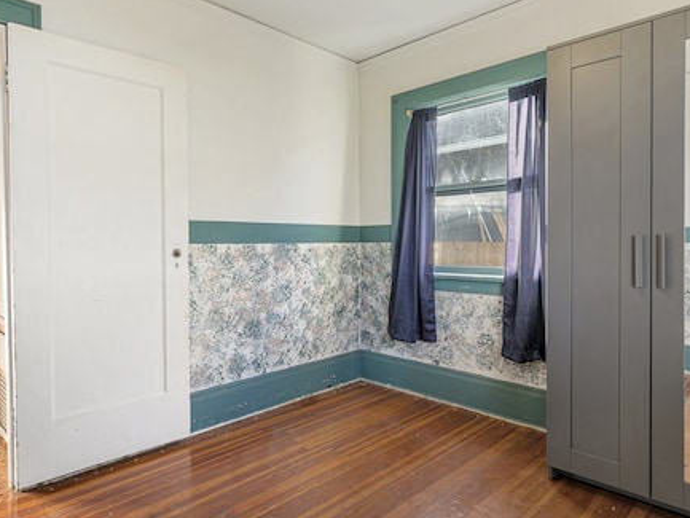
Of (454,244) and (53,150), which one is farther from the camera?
(454,244)

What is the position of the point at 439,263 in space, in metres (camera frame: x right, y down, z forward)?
(0.73, 0.03, 3.54)

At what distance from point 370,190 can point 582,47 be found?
2.02m

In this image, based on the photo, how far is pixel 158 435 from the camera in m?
2.71

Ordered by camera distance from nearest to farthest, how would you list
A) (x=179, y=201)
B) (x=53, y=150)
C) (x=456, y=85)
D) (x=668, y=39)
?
(x=668, y=39), (x=53, y=150), (x=179, y=201), (x=456, y=85)

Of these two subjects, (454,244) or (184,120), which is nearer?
(184,120)

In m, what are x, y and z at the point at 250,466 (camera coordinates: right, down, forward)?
(-0.51, 1.13, 2.53)

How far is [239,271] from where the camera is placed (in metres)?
3.14

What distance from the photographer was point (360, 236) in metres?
4.00

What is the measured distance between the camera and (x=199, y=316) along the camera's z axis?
2934mm

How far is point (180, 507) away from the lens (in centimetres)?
214

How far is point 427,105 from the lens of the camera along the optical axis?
3.46 metres

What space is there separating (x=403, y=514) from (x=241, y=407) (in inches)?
57.1

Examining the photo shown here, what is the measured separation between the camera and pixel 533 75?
285 cm

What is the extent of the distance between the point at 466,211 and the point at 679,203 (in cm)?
156

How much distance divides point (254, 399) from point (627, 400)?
7.39 ft

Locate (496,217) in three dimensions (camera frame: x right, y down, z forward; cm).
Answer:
(108, -30, 323)

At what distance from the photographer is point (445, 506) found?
214 centimetres

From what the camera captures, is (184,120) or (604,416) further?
(184,120)

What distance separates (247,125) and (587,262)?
230 cm

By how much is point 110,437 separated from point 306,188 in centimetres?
209

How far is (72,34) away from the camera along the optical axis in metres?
2.39

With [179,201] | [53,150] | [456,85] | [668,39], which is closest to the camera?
[668,39]
